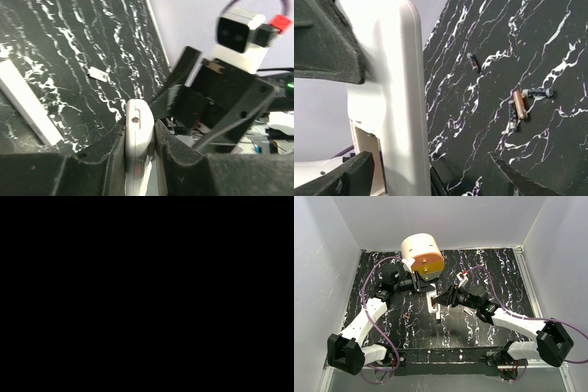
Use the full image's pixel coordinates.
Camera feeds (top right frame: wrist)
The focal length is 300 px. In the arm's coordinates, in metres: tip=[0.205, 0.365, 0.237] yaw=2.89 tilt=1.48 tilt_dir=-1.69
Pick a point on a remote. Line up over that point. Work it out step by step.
Remote: at (391, 86)
Where the gripper would land: (425, 158)
Error right in the image ≈ 0.025 m (measured in the arm's xy plane; from this camera angle, the point appears left of the landing spot)
Error up in the image ≈ 0.014 m
Image right, in the arm's axes = (cos(yaw), sin(yaw)) = (cos(2.89), sin(2.89)) = (-0.969, 0.249)
Image up, in the arm's axes = (-sin(yaw), cos(yaw)) = (-0.249, -0.969)
Move = error right · image right + error up · image up = 0.025 · (-0.969, 0.249) + 0.014 · (-0.249, -0.969) = (-0.028, -0.007) m
Target = tip + move = (0.205, 0.365) + (-0.028, -0.007) = (0.177, 0.358) m
Distance to move = √((-0.028)² + (-0.007)²) = 0.029 m
Already lined up (within 0.02 m)? 0.029 ≥ 0.02, so no
